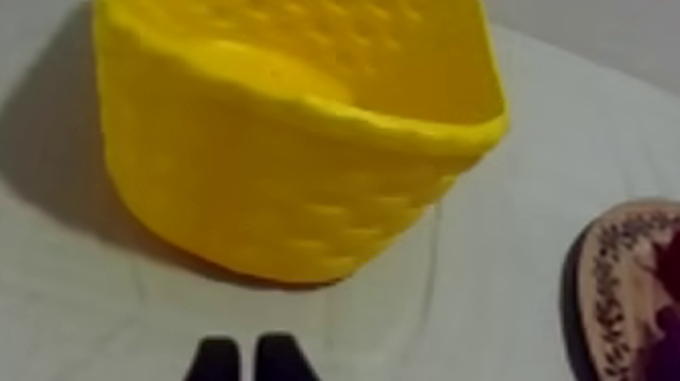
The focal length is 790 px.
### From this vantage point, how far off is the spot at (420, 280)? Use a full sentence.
The depth of the spot at (420, 280) is 0.429 metres.

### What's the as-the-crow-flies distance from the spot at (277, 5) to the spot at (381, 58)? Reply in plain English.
Straight-line distance, the spot at (277, 5) to the spot at (381, 58): 0.077 metres.

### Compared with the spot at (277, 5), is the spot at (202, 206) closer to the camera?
yes

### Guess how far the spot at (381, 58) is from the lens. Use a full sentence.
The spot at (381, 58) is at a depth of 0.520 metres.

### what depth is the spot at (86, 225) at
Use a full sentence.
From the viewpoint of this photo, the spot at (86, 225) is 0.371 metres away.

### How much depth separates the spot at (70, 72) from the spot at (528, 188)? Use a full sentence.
From the viewpoint, the spot at (528, 188) is farther than the spot at (70, 72) by approximately 0.085 metres.

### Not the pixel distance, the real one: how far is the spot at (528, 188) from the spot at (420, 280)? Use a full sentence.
The estimated distance from the spot at (420, 280) to the spot at (528, 188) is 0.149 metres.

